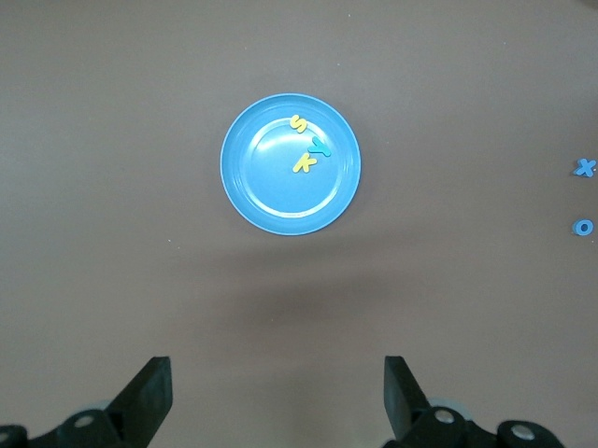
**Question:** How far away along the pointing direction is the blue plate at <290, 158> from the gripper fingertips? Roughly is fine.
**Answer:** Approximately 37 centimetres.

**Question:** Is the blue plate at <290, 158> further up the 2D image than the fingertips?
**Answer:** Yes.

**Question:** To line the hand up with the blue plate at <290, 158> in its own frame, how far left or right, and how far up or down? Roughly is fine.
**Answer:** Left by 1 centimetre / up by 13 centimetres.

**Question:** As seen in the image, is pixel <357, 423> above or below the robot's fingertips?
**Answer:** Pixel <357, 423> appears below the robot's fingertips in the image.

